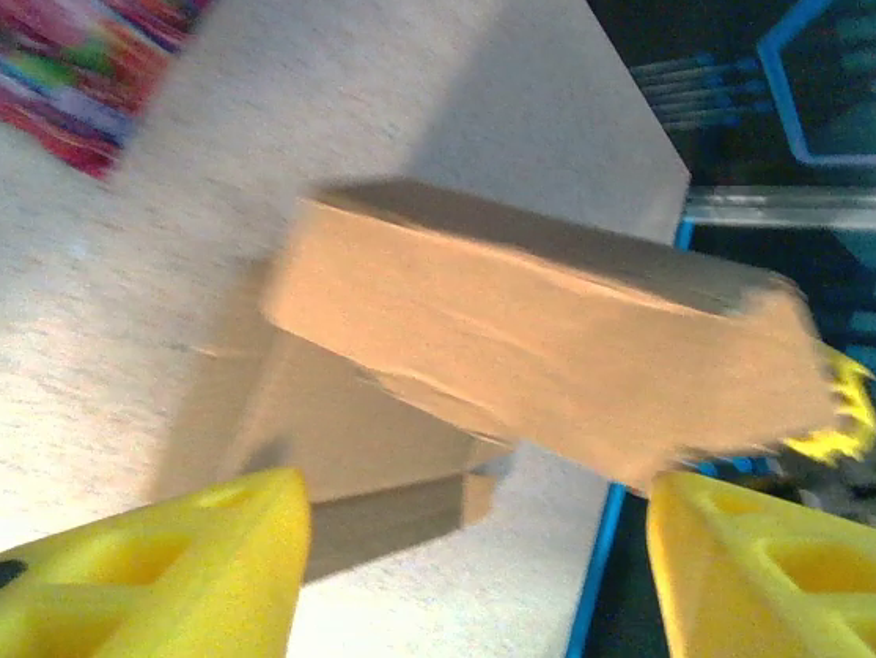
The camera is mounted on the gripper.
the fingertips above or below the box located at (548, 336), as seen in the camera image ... below
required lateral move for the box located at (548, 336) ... right
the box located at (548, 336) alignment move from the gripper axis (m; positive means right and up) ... [0.021, -0.025]
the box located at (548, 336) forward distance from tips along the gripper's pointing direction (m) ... 0.088
